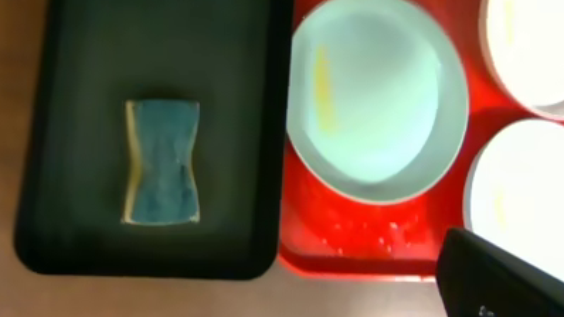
Question: 0.13 meters forward along the gripper axis — would that still leave it short of the sponge?
(a) No
(b) Yes
Answer: b

Question: Should the TCP slide left or right to align with the sponge?
(a) left
(b) right
Answer: a

